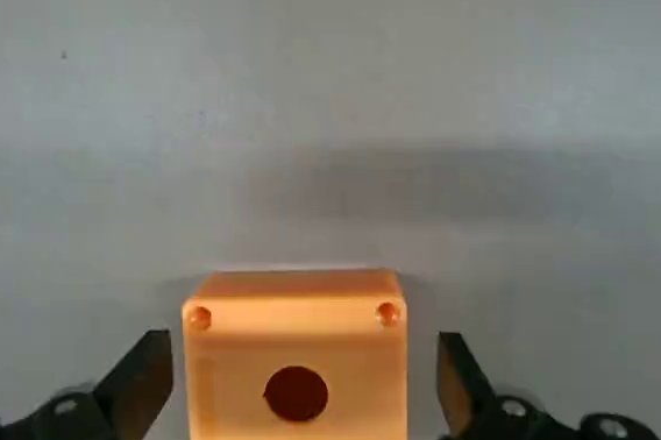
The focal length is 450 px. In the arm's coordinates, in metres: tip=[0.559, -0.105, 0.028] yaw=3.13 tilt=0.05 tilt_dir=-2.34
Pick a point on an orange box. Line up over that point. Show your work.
Orange box: at (295, 367)
Spot straight below the gripper: (307, 339)
Error right in the picture ≈ -0.004 m
Error up in the picture ≈ -0.010 m
Picture right, in the arm's axes = (cos(yaw), sin(yaw)) = (cos(3.13), sin(3.13)) = (-1.000, 0.012)
Picture up, in the arm's axes = (-sin(yaw), cos(yaw)) = (-0.012, -1.000)
Move = error right · picture right + error up · picture up = -0.004 · (-1.000, 0.012) + (-0.010) · (-0.012, -1.000) = (0.004, 0.010) m
Goal = tip + move = (0.559, -0.105) + (0.004, 0.010) = (0.563, -0.095) m
Length of the move = √(0.004² + 0.010²) = 0.011 m
Lined up before moving (within 0.02 m)? 0.011 < 0.02, so yes
